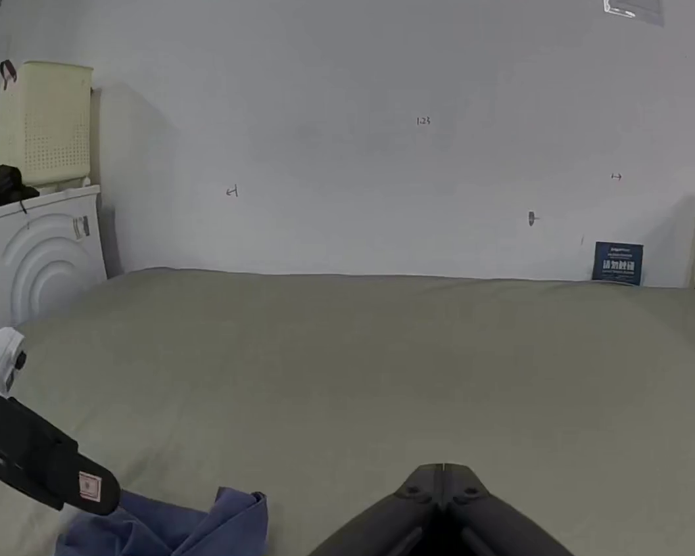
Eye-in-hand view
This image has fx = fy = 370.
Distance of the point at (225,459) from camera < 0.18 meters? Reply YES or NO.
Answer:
NO
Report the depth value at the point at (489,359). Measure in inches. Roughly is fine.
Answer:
22 inches
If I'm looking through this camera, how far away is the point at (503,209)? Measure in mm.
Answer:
1027 millimeters
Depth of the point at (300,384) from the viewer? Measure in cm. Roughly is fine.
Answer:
53 centimeters
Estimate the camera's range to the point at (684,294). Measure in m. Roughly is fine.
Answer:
0.74 meters
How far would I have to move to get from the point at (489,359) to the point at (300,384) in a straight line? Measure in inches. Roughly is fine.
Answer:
12 inches
